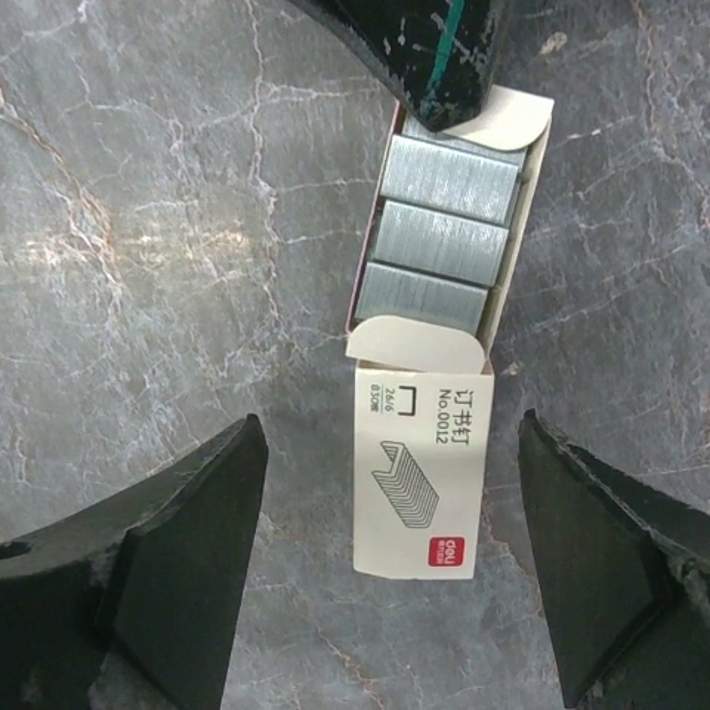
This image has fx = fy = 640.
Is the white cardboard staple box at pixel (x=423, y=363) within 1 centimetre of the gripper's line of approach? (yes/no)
No
